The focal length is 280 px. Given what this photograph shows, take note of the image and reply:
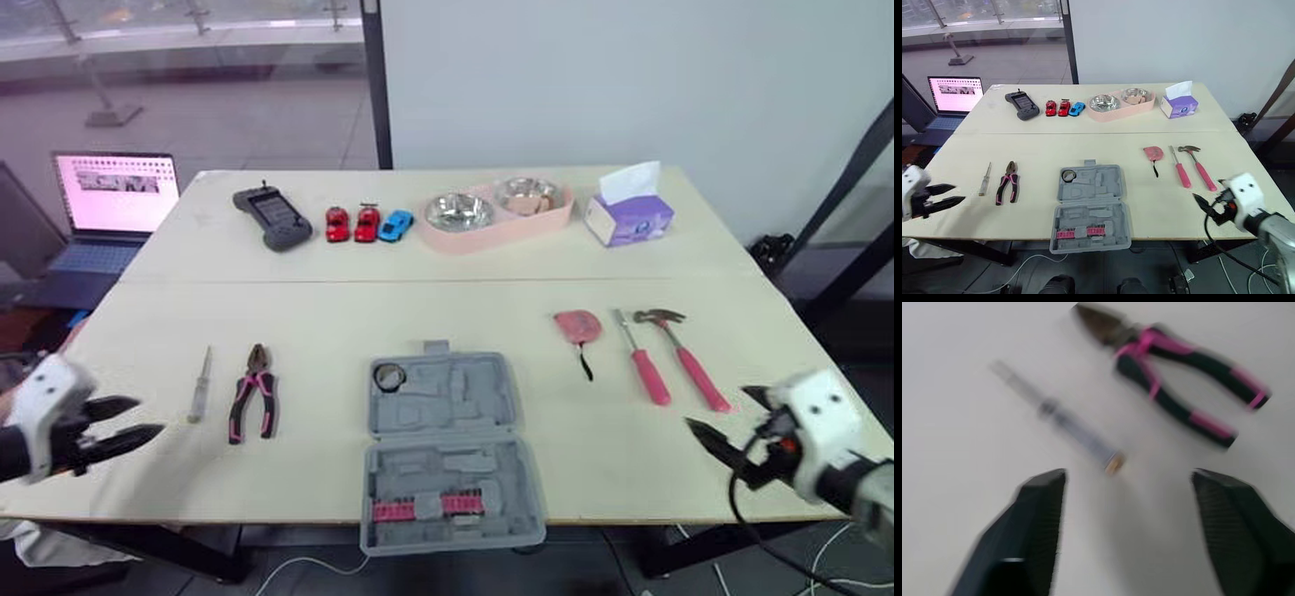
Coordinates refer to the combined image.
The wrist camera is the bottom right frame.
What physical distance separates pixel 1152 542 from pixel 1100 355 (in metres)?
0.138

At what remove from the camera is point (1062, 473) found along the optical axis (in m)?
0.103

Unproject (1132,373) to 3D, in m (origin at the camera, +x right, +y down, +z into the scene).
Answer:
(0.023, -0.051, 0.184)

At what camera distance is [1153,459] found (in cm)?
17.3

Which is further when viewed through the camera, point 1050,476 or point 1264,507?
point 1050,476

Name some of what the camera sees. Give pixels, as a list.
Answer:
- clear screwdriver [1055,415]

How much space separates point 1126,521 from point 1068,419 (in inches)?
3.04

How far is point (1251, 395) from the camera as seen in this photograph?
172mm

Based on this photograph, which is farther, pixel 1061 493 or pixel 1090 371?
pixel 1090 371

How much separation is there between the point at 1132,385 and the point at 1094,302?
0.281ft

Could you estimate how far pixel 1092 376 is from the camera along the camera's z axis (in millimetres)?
201

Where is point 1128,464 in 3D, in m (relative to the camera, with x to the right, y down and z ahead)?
(0.019, 0.009, 0.173)

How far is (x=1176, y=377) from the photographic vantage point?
0.195 meters

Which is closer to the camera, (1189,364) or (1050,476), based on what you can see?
(1050,476)

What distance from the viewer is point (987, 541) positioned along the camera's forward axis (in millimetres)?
65

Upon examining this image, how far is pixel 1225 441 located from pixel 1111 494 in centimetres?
7.6

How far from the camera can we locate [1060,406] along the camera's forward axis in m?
0.193

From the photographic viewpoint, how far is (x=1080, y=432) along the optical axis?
0.602 feet
